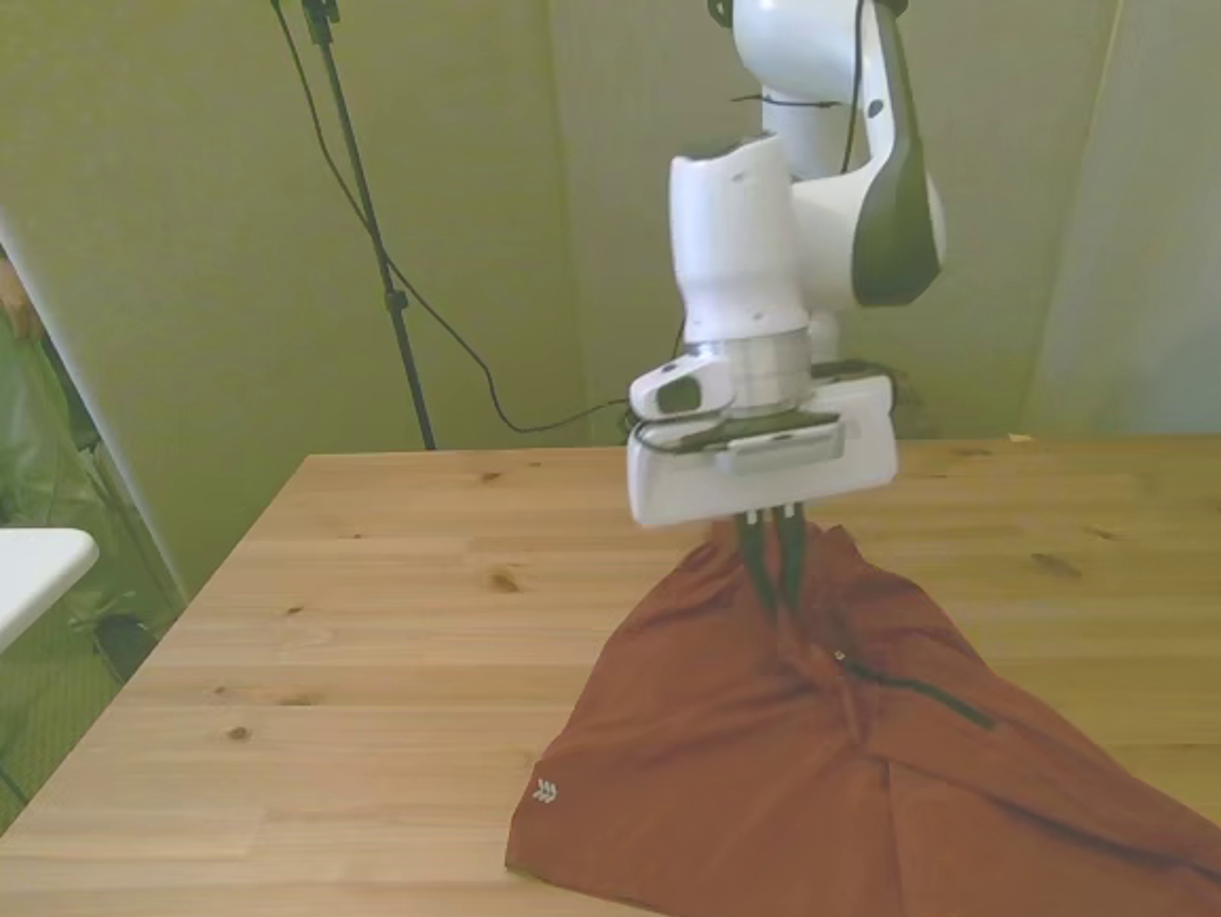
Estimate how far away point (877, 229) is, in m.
0.57
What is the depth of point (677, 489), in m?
0.59
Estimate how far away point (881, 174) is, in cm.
57.6
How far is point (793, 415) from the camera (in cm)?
58.3
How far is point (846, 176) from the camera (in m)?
0.59
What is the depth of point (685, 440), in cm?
58.4
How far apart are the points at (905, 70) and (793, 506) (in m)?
0.34
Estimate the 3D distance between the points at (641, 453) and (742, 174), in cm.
19.3
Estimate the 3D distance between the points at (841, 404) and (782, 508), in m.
0.09
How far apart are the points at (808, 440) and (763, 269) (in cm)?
12.9
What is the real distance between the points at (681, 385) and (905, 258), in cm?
18.1
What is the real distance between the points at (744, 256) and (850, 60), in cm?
23.3
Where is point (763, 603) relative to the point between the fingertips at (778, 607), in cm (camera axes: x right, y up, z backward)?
-1.3, 0.5, 1.5
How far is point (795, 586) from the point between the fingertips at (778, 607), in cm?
2.6
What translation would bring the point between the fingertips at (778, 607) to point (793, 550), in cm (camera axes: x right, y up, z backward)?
0.8, 4.6, 2.3
